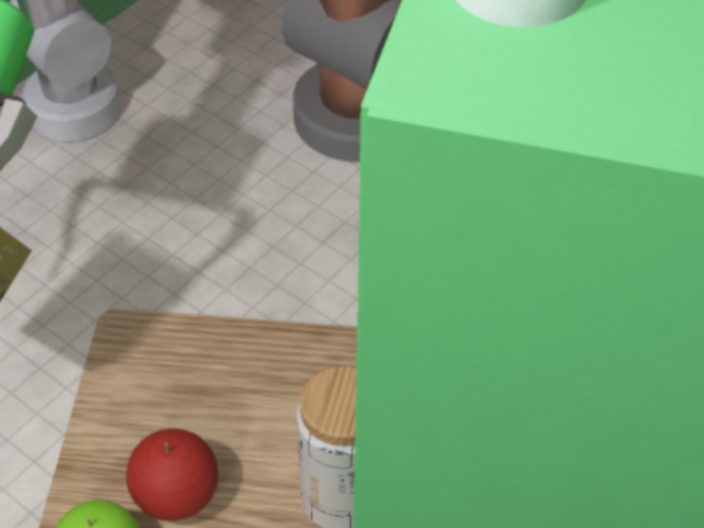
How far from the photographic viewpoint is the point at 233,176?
3.731 feet

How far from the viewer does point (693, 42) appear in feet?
1.553

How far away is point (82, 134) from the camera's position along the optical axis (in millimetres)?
1159

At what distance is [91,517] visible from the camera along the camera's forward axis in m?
0.831

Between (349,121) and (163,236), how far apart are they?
0.686 ft

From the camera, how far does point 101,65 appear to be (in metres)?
1.128

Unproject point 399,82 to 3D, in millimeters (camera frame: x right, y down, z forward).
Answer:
(18, -69, 458)

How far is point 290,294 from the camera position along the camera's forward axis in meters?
1.043

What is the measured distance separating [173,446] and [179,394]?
4.32 inches

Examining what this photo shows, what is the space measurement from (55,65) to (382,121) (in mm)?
718

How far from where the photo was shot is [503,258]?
0.484m

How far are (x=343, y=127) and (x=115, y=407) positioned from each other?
35.2 centimetres

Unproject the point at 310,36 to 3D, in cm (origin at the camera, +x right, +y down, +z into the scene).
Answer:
(-3.8, -20.6, 107.8)

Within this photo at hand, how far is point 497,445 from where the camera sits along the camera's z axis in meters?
0.586
